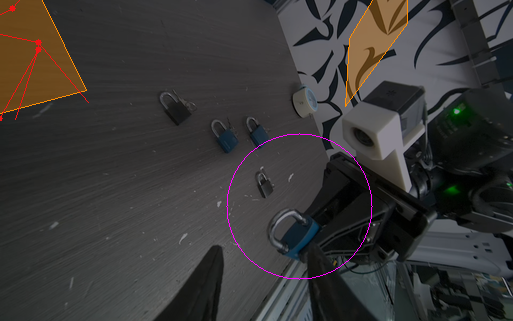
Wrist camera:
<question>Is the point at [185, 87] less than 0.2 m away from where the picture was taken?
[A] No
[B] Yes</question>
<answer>A</answer>
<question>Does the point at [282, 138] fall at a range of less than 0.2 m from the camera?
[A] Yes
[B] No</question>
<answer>B</answer>
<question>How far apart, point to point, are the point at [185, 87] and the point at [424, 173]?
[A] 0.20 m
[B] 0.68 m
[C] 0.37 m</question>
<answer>C</answer>
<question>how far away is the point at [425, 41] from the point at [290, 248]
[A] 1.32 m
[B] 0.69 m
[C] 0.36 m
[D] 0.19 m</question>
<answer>B</answer>
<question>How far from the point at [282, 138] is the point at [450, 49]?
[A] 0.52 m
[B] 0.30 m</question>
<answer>A</answer>
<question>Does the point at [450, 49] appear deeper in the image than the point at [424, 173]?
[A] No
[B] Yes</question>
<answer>B</answer>
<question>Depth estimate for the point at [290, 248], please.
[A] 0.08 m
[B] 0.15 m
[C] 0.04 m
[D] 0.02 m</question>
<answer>B</answer>
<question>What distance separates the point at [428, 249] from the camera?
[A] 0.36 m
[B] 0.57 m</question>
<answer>A</answer>
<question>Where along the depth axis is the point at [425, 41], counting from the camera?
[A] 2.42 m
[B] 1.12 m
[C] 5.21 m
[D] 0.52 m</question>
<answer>D</answer>
